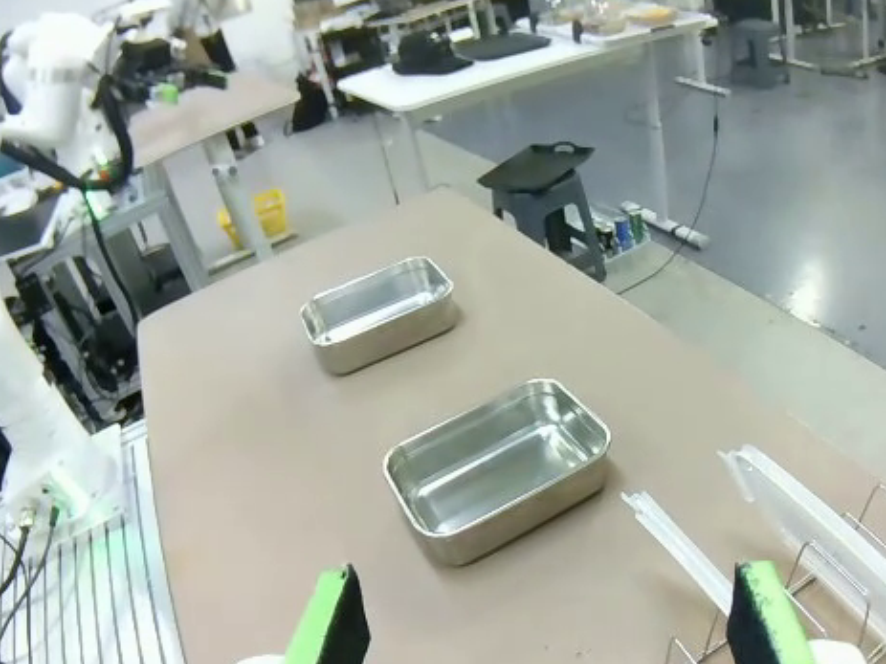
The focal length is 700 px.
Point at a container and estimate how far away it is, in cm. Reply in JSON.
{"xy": [492, 473], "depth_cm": 65.3}
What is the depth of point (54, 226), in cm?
185.9
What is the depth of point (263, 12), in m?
4.650
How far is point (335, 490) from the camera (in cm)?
67.5
